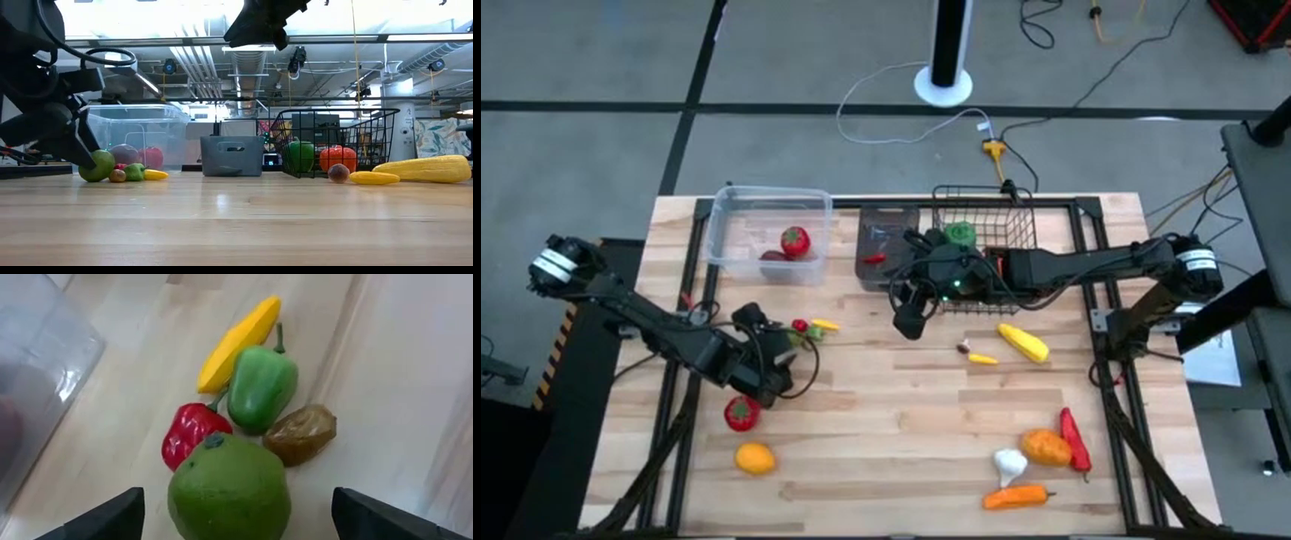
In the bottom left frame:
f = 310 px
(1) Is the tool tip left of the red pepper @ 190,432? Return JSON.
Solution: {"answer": false}
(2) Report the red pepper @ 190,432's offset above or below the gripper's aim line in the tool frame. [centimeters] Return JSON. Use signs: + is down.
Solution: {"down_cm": -1.5}
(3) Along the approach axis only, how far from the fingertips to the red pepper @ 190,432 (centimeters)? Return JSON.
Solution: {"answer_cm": 3.5}
